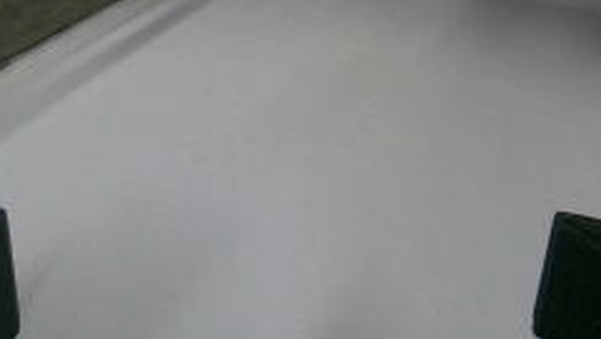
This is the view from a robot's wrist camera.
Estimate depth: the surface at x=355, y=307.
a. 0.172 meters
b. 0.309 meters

a

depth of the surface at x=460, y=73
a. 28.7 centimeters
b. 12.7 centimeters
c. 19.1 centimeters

a

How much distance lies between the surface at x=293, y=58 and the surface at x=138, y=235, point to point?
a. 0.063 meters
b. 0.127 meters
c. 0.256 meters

b

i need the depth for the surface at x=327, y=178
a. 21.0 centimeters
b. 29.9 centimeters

a

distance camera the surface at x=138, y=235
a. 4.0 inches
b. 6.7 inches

b

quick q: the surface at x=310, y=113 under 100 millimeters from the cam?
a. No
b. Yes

a

